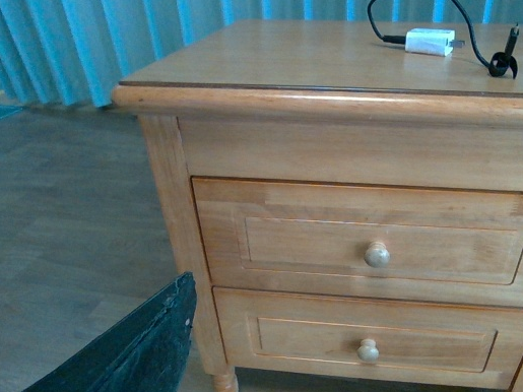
Prompt: How far is the top drawer at 513,160 from the end of the gripper fingers, in m?
Response: about 0.29 m

Prompt: Which way should I jog the tool to line it up with the round pale knob at 378,257, left or right?
Response: right

Prompt: How far in front of the tool tip does the round pale knob at 378,257 sit along the gripper's pointing direction, ignoring sideways offset, in m?
Response: about 0.23 m

